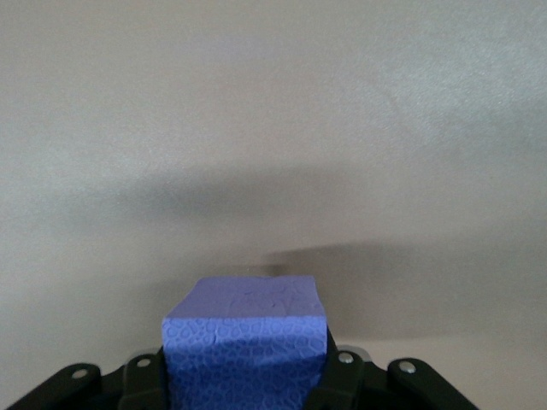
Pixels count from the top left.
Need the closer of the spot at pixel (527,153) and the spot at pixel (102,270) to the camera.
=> Pretty sure it's the spot at pixel (527,153).
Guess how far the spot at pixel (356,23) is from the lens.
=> Close to 17.6 centimeters.
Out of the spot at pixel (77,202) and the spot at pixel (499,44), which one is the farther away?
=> Probably the spot at pixel (77,202).
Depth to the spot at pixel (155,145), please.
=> Its depth is about 20.5 centimeters.
